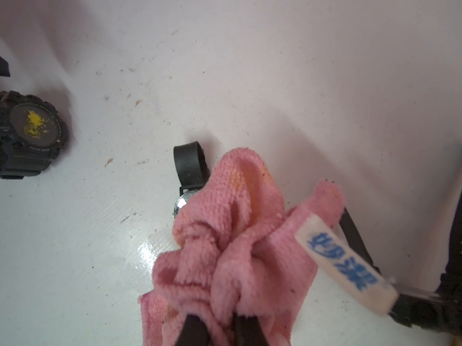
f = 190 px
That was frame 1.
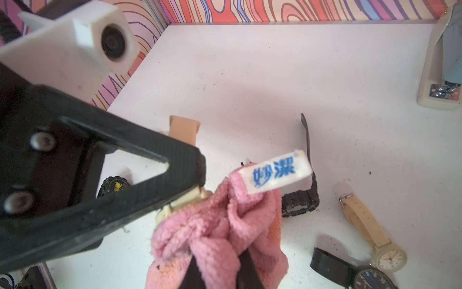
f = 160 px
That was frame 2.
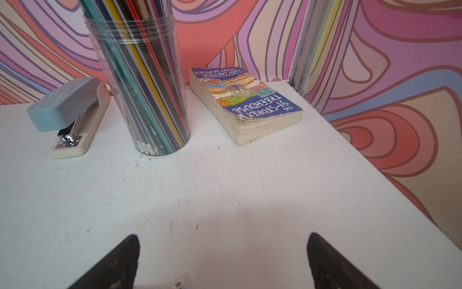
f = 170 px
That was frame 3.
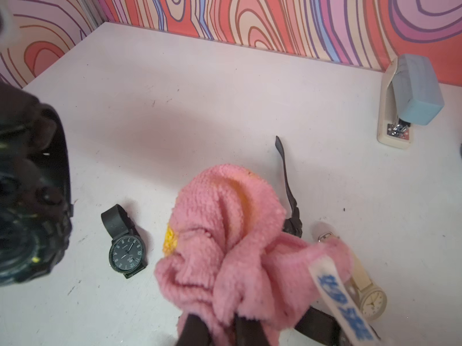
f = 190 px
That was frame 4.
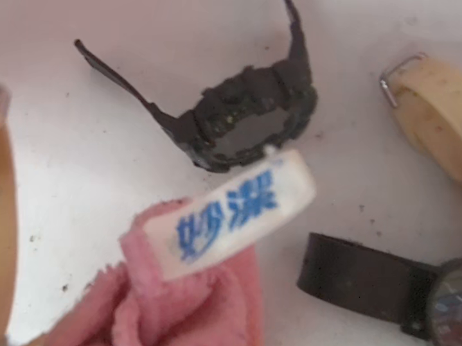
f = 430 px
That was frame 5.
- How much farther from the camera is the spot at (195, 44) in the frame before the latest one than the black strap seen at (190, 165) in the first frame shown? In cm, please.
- 27.8 cm
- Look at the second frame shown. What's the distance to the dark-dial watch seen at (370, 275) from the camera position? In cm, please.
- 17.6 cm
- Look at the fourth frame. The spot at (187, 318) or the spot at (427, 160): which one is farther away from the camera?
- The spot at (427, 160)
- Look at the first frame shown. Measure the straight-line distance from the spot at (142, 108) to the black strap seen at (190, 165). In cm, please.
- 8.2 cm
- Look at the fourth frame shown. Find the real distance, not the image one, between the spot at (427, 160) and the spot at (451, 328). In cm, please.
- 18.5 cm
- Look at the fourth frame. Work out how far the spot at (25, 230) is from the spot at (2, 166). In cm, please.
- 2.1 cm
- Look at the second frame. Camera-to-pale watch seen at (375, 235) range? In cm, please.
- 17.4 cm
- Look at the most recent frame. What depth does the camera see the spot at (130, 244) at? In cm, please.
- 8.0 cm
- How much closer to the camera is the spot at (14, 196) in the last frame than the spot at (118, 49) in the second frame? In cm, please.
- 2.1 cm
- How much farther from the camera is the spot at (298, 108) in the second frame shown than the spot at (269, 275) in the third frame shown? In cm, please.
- 14.3 cm
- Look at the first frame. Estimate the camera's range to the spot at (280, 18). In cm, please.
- 19.3 cm
